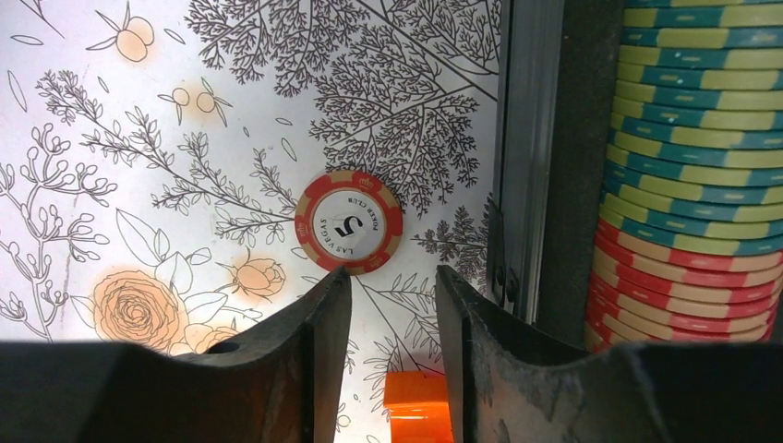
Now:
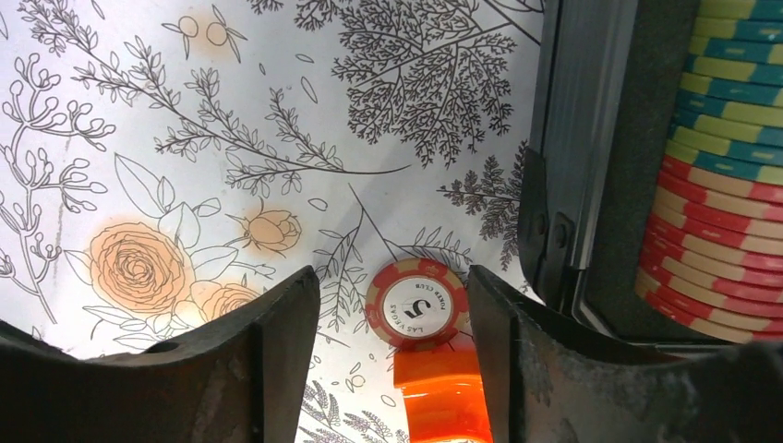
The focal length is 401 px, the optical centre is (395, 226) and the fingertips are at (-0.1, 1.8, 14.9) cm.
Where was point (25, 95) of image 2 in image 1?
[40, 159]
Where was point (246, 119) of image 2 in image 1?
[233, 176]
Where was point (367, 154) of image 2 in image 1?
[343, 206]
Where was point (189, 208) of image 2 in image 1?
[183, 257]
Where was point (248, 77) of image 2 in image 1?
[234, 139]
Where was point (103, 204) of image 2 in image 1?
[106, 254]
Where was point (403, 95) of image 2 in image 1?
[375, 152]
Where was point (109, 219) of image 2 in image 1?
[111, 267]
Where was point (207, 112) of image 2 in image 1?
[197, 170]
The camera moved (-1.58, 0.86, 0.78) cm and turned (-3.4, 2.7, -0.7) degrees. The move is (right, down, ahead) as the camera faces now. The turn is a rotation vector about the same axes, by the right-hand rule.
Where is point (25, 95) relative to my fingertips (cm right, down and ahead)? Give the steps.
In image 1: (40, 159)
Lens distortion: small
Corrected for the turn = (40, 159) rotated by (3.4, -2.7, 0.7) degrees = (1, 126)
Parallax in y = 126 - 95 = 31 px
Pixels from centre = 126 - 226 = -100 px
Depth = (focal length · move down - pixels from centre · move ahead) / parallax = (401 · 0.86 - (-100) · 0.78) / 31 = (344.86 - (-78)) / 31 = 422.86 / 31 = 13.6 cm
Right of the camera ≈ -12.7 cm
Down from the camera ≈ -4.5 cm
From the fingertips = (right, down, depth) - fingertips = (-12.7, -4.5, 13.6) - (-0.1, 1.8, 14.9) = (-12.6, -6.3, -1.3) cm
If I closed now, would that point be between the fingertips? no
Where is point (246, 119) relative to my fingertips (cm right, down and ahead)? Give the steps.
In image 1: (233, 176)
Lens distortion: small
Corrected for the turn = (233, 176) rotated by (3.4, -2.7, 0.7) degrees = (210, 148)
Parallax in x = 210 - 246 = -36 px
Pixels from centre = 210 - 395 = -185 px
Depth = (focal length · move right - pixels from centre · move ahead) / parallax = (401 · (-1.58) - (-185) · 0.78) / (-36) = (-633.58 - (-144.3)) / (-36) = -489.28 / (-36) = 13.6 cm
Right of the camera = (x - centre x) · depth / focal length = (246 - 395) · 13.6 / 401 = -5.1 cm
Down from the camera = (y - centre y) · depth / focal length = (119 - 226) · 13.6 / 401 = -3.6 cm
From the fingertips = (right, down, depth) - fingertips = (-5.1, -3.6, 13.6) - (-0.1, 1.8, 14.9) = (-5.0, -5.4, -1.3) cm
If I closed now, would that point be between the fingertips? no
